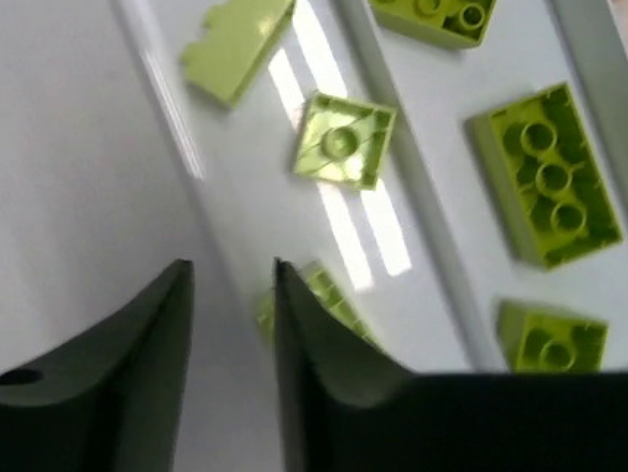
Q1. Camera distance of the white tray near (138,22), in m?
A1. Depth: 0.222 metres.

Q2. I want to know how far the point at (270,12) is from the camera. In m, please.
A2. Estimated at 0.196 metres.

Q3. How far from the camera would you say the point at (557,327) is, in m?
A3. Somewhere near 0.230 metres.

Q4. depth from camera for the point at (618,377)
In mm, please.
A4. Roughly 37 millimetres.

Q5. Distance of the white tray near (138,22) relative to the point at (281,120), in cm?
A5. 7.0 centimetres

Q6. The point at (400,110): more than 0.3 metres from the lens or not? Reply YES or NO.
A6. NO.

